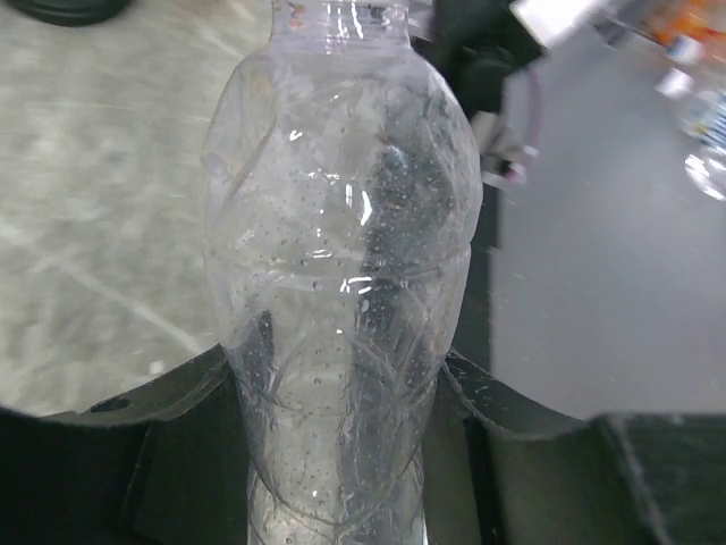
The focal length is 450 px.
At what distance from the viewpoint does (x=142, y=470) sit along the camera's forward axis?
0.058 metres

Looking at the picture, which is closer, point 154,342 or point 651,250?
point 154,342

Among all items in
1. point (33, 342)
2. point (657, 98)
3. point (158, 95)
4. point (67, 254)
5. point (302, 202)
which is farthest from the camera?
point (657, 98)

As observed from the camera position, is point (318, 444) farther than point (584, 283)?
No

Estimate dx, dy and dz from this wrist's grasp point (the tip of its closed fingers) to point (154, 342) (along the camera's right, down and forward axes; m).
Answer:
(-0.131, 0.027, 0.144)

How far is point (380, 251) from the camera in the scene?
0.070m

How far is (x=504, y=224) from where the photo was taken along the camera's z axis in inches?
16.64

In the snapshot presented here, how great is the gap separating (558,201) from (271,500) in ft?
1.479

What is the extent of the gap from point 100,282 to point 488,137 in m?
0.355

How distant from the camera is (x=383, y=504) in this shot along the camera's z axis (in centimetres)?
8.5

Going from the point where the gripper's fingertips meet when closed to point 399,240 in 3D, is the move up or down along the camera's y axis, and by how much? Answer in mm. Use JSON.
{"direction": "up", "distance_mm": 23}

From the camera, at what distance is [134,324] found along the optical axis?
29.2 cm

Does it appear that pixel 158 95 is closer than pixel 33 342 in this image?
No

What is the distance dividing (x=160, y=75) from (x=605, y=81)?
20.54 inches

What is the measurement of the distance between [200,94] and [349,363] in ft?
1.178

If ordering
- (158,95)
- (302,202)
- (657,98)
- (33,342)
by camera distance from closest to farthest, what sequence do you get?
1. (302,202)
2. (33,342)
3. (158,95)
4. (657,98)

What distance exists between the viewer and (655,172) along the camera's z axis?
0.533 metres

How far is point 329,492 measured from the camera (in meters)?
0.081

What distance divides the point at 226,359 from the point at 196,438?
0.028 metres

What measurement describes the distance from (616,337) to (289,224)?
44.5 cm

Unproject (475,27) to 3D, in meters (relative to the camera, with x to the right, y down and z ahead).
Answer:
(0.078, -0.168, 0.300)

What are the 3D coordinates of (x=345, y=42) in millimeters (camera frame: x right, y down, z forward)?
(-3, -39, 74)

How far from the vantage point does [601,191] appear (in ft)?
1.599

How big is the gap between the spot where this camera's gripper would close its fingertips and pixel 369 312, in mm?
79

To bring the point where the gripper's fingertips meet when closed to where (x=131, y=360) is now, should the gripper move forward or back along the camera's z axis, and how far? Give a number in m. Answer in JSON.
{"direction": "forward", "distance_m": 0.135}

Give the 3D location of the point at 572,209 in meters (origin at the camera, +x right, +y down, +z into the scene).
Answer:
(0.220, -0.069, 0.462)

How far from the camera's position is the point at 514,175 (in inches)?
17.63
